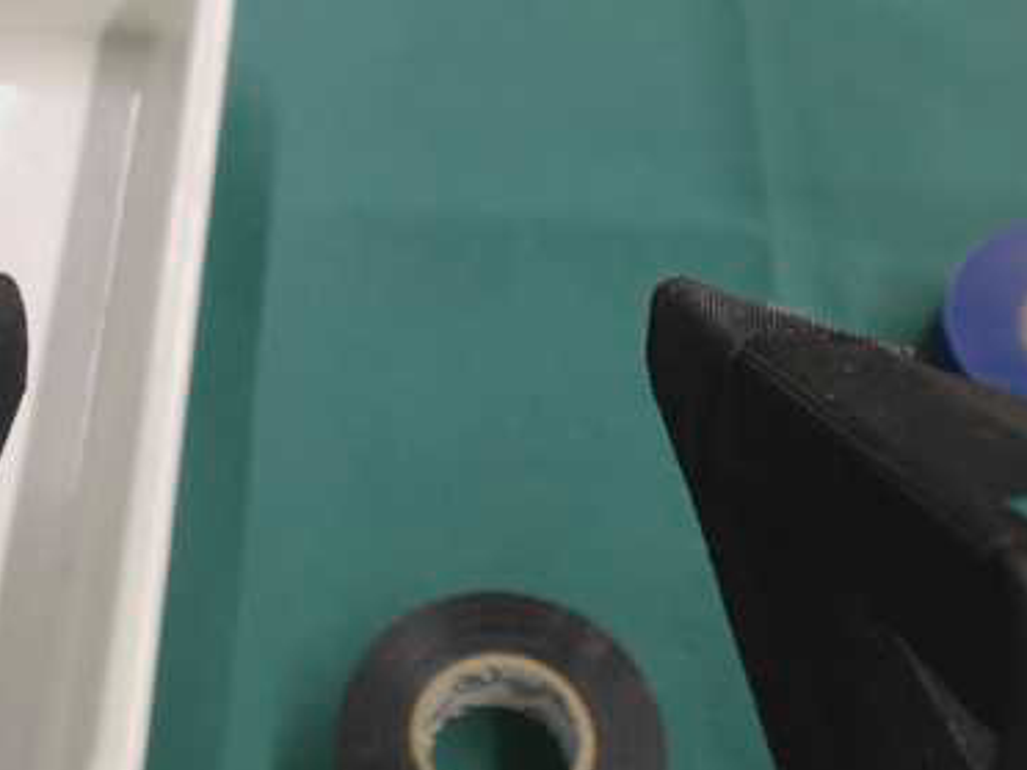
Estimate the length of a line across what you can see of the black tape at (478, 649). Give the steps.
Actual size ≈ 6.6 cm
Opposite edges: (340, 717), (658, 717)
Size in pixels = 658 - 340 = 318 px
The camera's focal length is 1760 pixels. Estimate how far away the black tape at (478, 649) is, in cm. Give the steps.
Distance from the camera = focal length · actual size / size in pixels = 1760 · 6.6 / 318 = 36.5 cm
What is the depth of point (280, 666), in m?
0.389
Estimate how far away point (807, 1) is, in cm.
53.5
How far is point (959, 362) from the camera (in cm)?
42.7
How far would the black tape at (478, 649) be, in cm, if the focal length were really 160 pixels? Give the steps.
Distance from the camera = focal length · actual size / size in pixels = 160 · 6.6 / 318 = 3.3 cm
